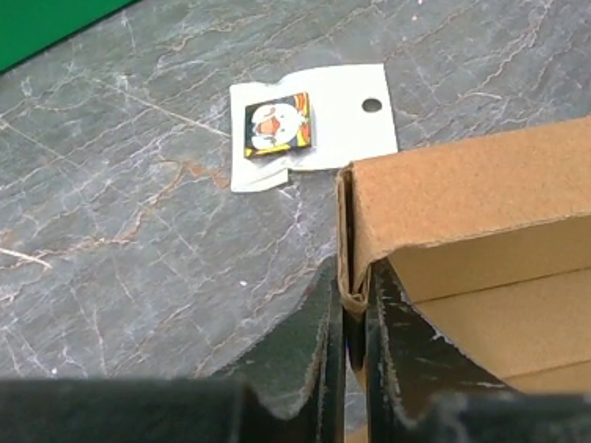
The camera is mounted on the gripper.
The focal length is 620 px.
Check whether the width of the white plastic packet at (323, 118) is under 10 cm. Yes.
